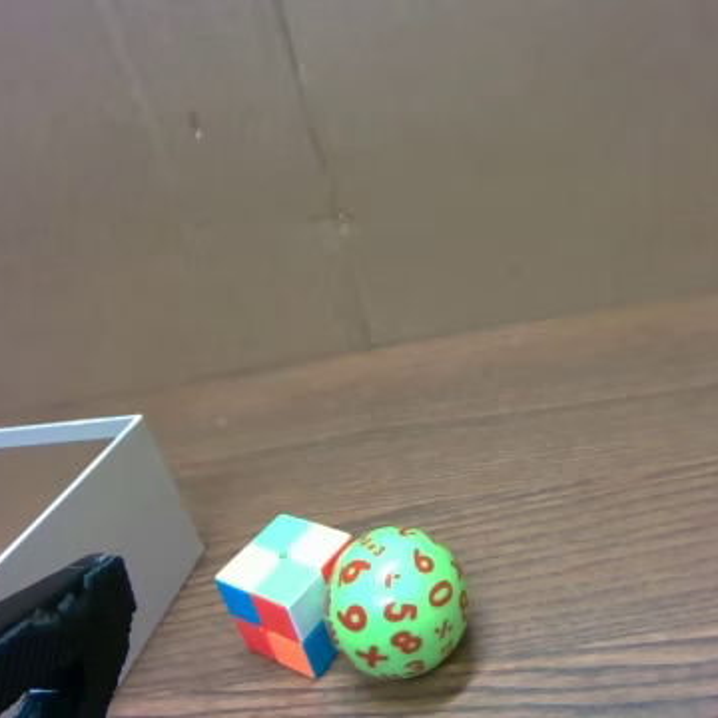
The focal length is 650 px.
Operator: Exercise: find the lateral displacement from the fingertips to the green numbered ball at (397,587). Tell me briefly.
Robot: Approximately 1.4 centimeters to the left.
Operator: Exercise: find the lateral displacement from the fingertips to the colourful puzzle cube at (272,581). Tell me briefly.
Robot: Approximately 7.5 centimeters to the left.
Operator: Looking at this photo, what's the depth of the green numbered ball at (397,587)? Tell me briefly.
Robot: Close to 27.4 centimeters.
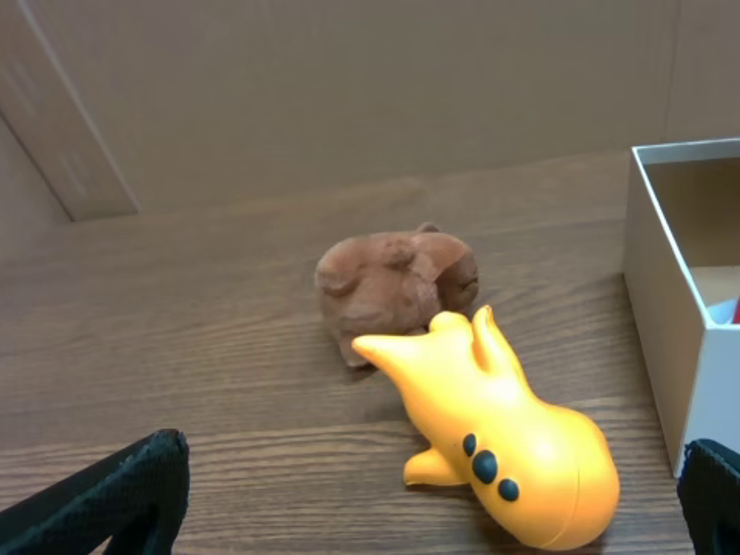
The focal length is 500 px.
Operator: Exercise: find the lateral displacement from the fingertips to the large orange toy at (521,447). Tell me briefly.
Robot: Approximately 3.4 centimeters to the right.
Operator: Exercise: find the lateral displacement from the fingertips to the brown plush toy at (398,276). Tell me briefly.
Robot: Approximately 2.7 centimeters to the left.
Operator: Looking at this photo, what's the depth of the brown plush toy at (398,276)? Tell me briefly.
Robot: Close to 32.7 centimeters.
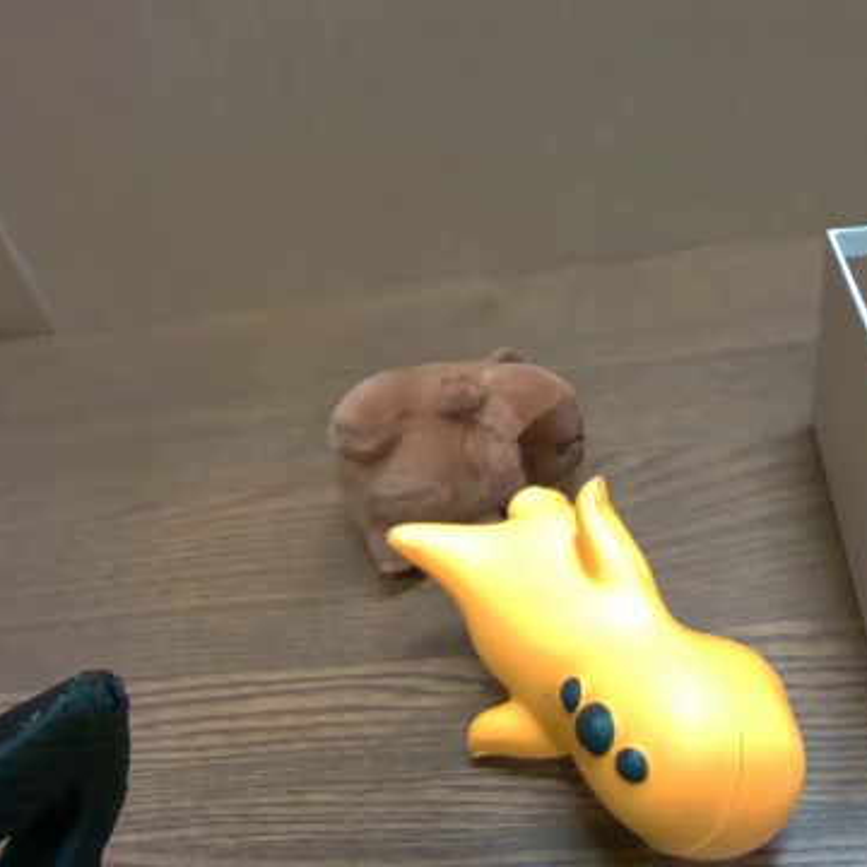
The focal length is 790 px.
Operator: Exercise: find the lateral displacement from the fingertips to the large orange toy at (649,699). Tell me briefly.
Robot: Approximately 3.4 centimeters to the right.
Operator: Exercise: find the lateral displacement from the fingertips to the brown plush toy at (456,432). Tell me briefly.
Robot: Approximately 2.7 centimeters to the left.
Operator: Looking at this photo, what's the depth of the large orange toy at (649,699)? Tell me briefly.
Robot: Close to 20.4 centimeters.
